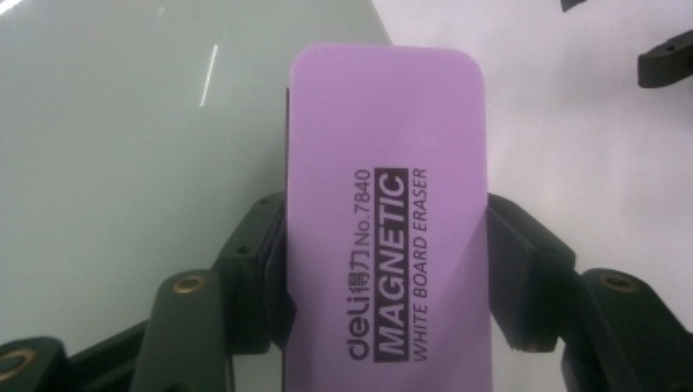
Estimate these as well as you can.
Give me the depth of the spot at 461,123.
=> Approximately 0.083 metres.
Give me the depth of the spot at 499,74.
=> Approximately 0.322 metres.
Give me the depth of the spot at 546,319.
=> Approximately 0.067 metres.
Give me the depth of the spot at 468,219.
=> Approximately 0.081 metres.
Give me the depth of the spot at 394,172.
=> Approximately 0.080 metres.
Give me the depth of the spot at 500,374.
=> Approximately 0.189 metres.
